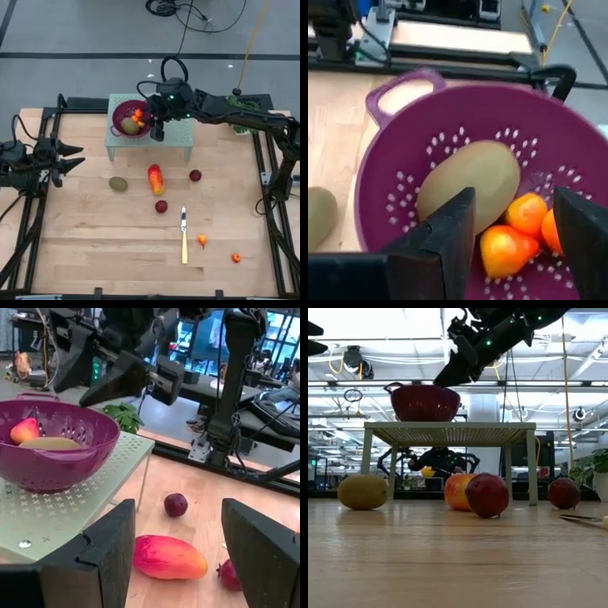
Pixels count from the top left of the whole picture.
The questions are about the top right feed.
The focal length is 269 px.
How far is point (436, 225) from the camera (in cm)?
7.0
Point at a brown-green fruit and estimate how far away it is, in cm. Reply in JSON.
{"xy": [468, 181], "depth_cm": 15.6}
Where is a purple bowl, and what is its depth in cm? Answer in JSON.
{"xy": [570, 133], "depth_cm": 18.4}
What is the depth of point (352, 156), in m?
0.383
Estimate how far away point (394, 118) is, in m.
0.149
